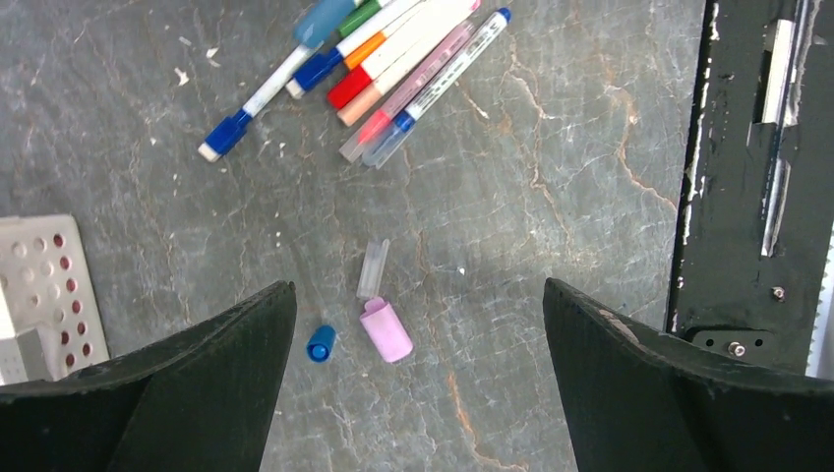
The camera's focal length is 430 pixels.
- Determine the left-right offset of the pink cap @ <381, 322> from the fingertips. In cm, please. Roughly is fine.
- 3 cm to the left.
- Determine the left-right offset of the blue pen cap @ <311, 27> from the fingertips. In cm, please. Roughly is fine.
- 5 cm to the left.
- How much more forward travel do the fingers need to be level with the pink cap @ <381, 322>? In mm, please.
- Approx. 61 mm.
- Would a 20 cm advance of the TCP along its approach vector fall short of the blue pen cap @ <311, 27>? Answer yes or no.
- No.
